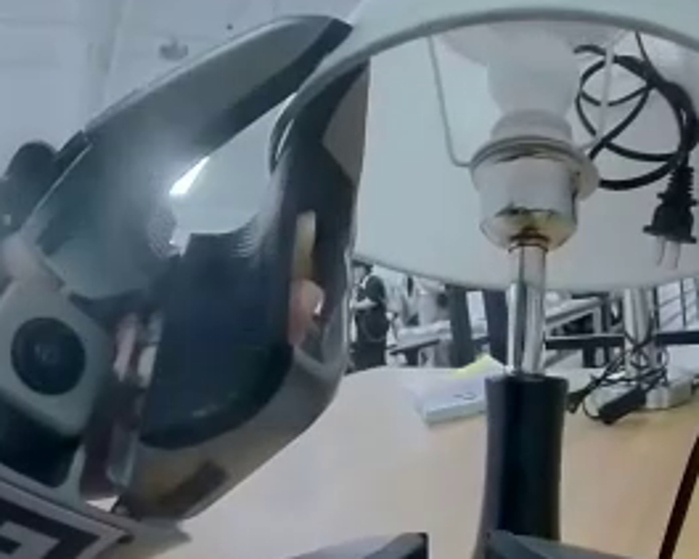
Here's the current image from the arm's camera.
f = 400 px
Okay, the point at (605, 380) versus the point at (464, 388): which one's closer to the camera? That would be the point at (605, 380).
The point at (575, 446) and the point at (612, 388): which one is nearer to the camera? Pretty sure it's the point at (575, 446).
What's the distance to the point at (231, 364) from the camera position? 9.5 cm.
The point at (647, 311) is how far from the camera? That's 45.1 cm.
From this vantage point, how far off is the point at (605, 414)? It's 38.7 cm away.
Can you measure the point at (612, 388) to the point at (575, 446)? roughly 13.2 cm
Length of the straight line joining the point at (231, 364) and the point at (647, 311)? That's roughly 56.1 cm.
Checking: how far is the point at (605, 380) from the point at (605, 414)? 8.9 cm
